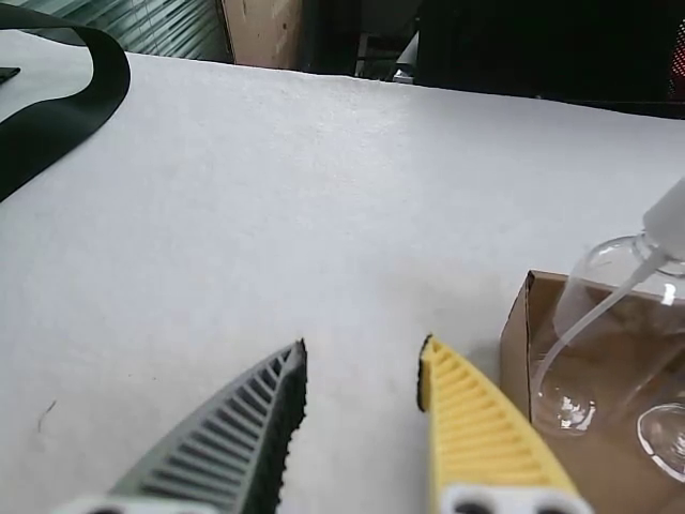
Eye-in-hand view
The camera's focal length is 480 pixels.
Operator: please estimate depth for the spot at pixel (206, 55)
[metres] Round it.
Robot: Its depth is about 0.98 metres.
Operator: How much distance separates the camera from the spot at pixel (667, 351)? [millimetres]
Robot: Estimated at 176 millimetres.
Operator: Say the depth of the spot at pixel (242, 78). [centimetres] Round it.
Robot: About 47 centimetres.
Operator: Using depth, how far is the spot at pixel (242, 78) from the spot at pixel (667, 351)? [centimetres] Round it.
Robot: I get 42 centimetres.
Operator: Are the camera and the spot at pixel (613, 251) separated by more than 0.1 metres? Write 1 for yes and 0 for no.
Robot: 1
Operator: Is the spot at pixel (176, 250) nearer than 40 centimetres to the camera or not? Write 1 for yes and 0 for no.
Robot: 1
